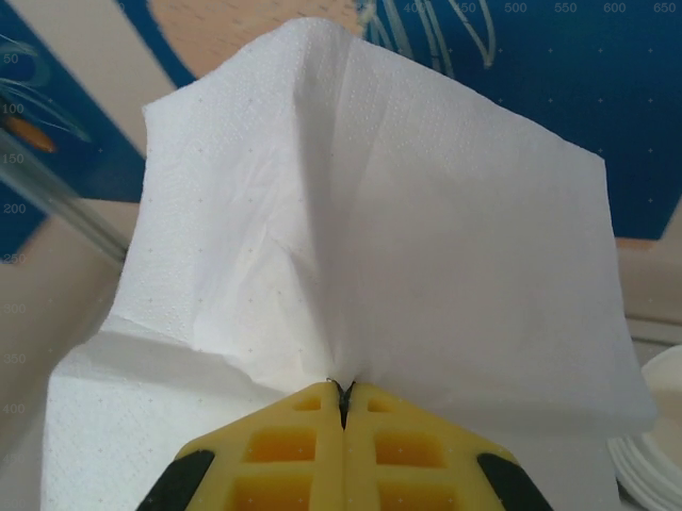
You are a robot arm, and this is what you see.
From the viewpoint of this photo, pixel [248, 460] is 6.4 cm away.
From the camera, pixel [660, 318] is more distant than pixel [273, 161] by 33.1 cm.
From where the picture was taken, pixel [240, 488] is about 5.8 cm away.
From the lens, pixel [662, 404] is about 24.4 cm away.
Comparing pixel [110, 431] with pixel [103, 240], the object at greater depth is pixel [103, 240].
